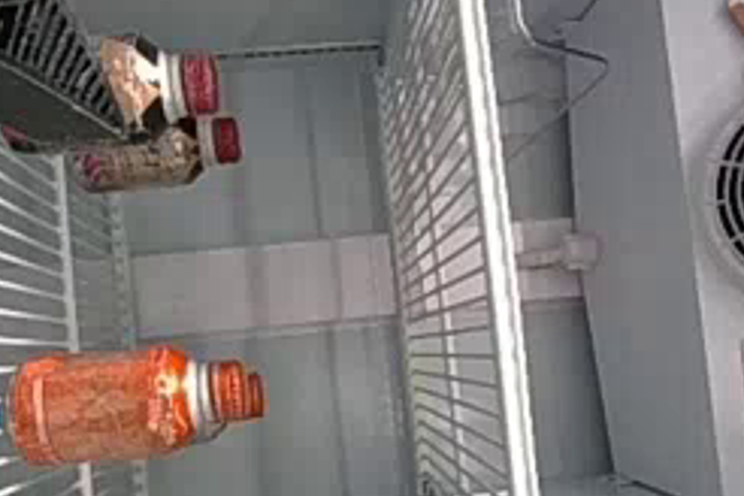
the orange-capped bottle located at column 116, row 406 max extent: 14.4 cm
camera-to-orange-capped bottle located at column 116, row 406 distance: 36.6 cm
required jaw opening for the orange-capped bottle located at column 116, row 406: 6.1 cm
